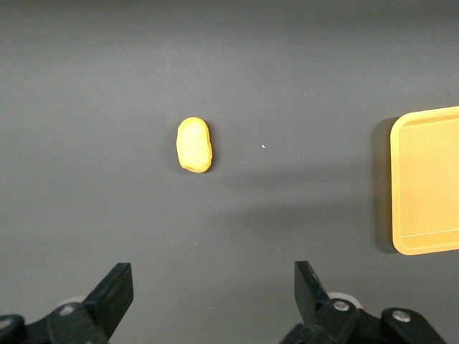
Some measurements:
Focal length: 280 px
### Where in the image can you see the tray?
395,187

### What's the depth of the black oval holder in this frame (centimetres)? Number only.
not in this picture

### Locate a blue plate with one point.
no blue plate in this image

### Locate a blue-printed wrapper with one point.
no blue-printed wrapper in this image

